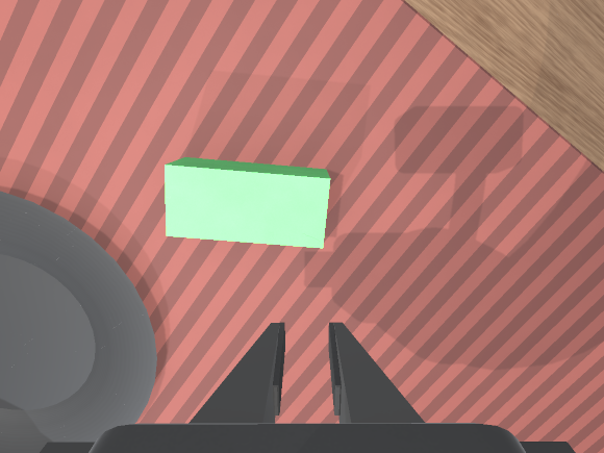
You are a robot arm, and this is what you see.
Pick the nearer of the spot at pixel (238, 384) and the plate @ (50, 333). The spot at pixel (238, 384), by the look of it.
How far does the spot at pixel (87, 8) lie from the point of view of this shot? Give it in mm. It's 224 millimetres away.
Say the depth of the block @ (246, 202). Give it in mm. It's roughly 221 millimetres from the lens.
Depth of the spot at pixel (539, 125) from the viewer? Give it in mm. Somewhere near 244 millimetres.
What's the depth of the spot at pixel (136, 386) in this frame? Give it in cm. Estimated at 30 centimetres.
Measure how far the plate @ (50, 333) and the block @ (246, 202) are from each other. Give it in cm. Approximately 21 centimetres.
